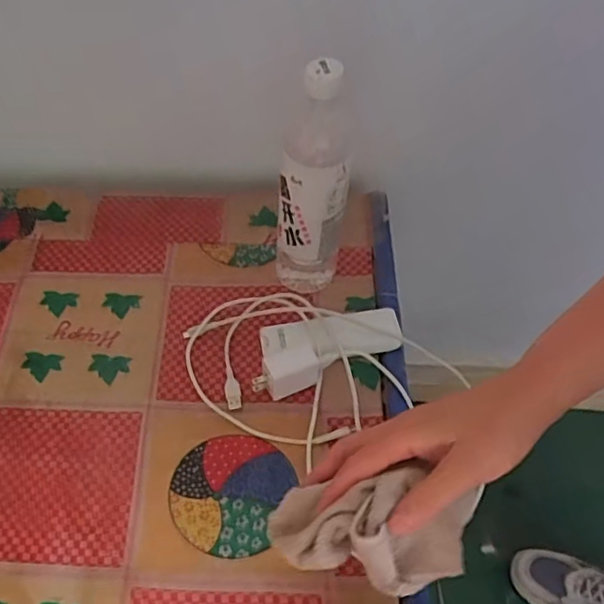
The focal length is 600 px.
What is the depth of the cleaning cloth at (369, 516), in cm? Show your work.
Edge pixels: (268, 518), (471, 518)
True span ≈ 13.0 cm
Span in the image = 471 - 268 = 203 px
Distance = focal length × true span / span in the image = 600 × 13.0 / 203 = 38.4 cm
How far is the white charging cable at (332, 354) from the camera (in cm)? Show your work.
Edge pixels: (183, 333), (469, 387)
True span ≈ 27.2 cm
Span in the image = √((469 - 183)² + (387 - 333)²) = 291 px
Distance = focal length × true span / span in the image = 600 × 27.2 / 291 = 56.1 cm
